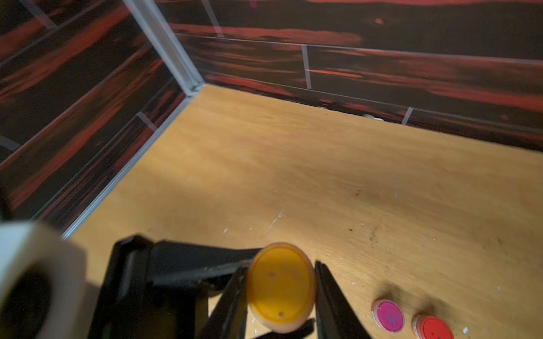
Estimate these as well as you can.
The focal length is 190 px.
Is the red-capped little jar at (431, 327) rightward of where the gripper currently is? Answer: Yes.
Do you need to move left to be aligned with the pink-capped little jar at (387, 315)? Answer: No.
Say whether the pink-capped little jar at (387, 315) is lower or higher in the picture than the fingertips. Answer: The pink-capped little jar at (387, 315) is lower in the picture.
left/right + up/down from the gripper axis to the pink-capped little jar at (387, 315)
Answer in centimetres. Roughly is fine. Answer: To center the pink-capped little jar at (387, 315) on the tool axis, the gripper moves 14 cm right and 18 cm down.
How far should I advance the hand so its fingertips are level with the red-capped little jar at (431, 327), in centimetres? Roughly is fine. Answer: To be level with the red-capped little jar at (431, 327), the gripper must still advance 6 cm.
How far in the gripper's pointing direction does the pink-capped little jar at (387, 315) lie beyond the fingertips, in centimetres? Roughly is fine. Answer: Only counting the approach direction, the pink-capped little jar at (387, 315) is forward of the fingertip plane by 8 cm.
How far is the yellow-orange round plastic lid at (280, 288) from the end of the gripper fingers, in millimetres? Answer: The separation between the fingertips and the yellow-orange round plastic lid at (280, 288) measures 10 mm.
